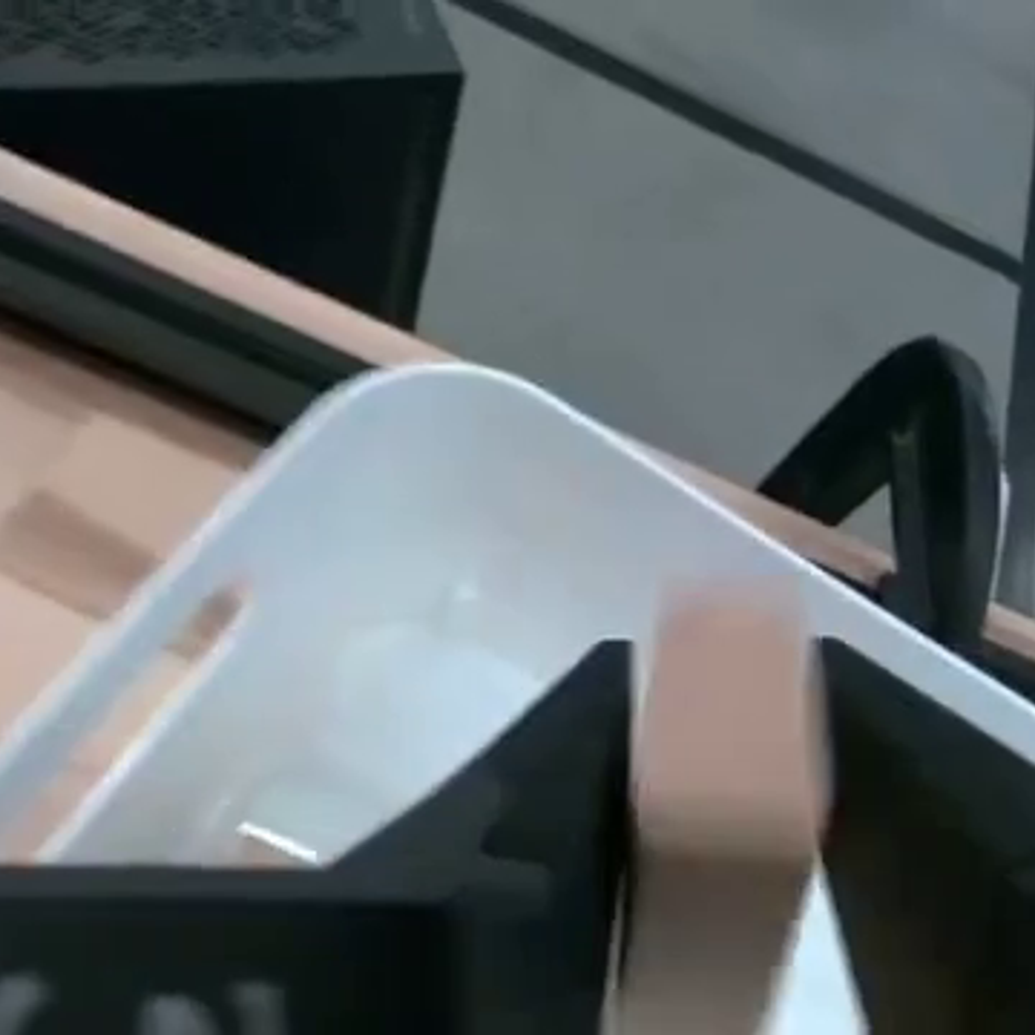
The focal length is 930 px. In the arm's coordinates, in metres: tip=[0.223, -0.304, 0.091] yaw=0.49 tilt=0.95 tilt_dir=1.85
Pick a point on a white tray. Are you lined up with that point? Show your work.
White tray: at (418, 475)
Where the gripper would land if lowered straight down: (719, 678)
Error right in the picture ≈ -0.037 m
Error up in the picture ≈ 0.041 m
Picture right, in the arm's axes = (cos(yaw), sin(yaw)) = (cos(0.49), sin(0.49)) = (0.882, 0.471)
Picture up, in the arm's axes = (-sin(yaw), cos(yaw)) = (-0.471, 0.882)
Move = error right × picture right + error up × picture up = -0.037 × (0.882, 0.471) + 0.041 × (-0.471, 0.882) = (-0.052, 0.019) m
New position = tip + move = (0.223, -0.304) + (-0.052, 0.019) = (0.171, -0.285) m
Length of the move = √((-0.052)² + 0.019²) = 0.055 m
Lined up (within 0.02 m)? 0.055 ≥ 0.02, so no
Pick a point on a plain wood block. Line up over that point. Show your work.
Plain wood block: at (728, 723)
Where the gripper would land if lowered straight down: (719, 678)
Error right in the picture ≈ -0.007 m
Error up in the picture ≈ -0.013 m
Picture right, in the arm's axes = (cos(yaw), sin(yaw)) = (cos(0.49), sin(0.49)) = (0.882, 0.471)
Picture up, in the arm's axes = (-sin(yaw), cos(yaw)) = (-0.471, 0.882)
Move = error right × picture right + error up × picture up = -0.007 × (0.882, 0.471) + (-0.013) × (-0.471, 0.882) = (0.000, -0.015) m
New position = tip + move = (0.223, -0.304) + (0.000, -0.015) = (0.223, -0.319) m
Length of the move = √(0.000² + (-0.015)²) = 0.015 m
Lined up already (within 0.02 m)? 0.015 < 0.02, so yes
